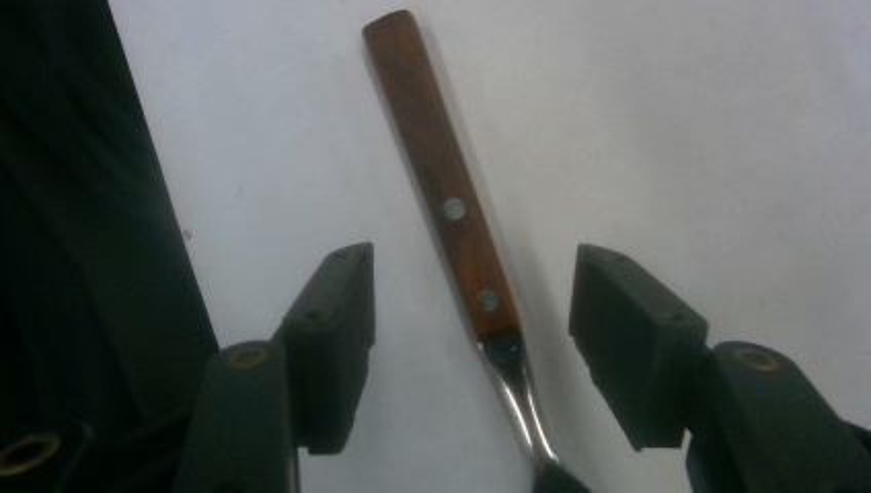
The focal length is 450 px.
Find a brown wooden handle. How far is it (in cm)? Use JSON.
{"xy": [391, 35], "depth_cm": 13.1}
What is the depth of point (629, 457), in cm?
12.7
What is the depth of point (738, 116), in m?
0.130
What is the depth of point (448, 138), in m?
0.127
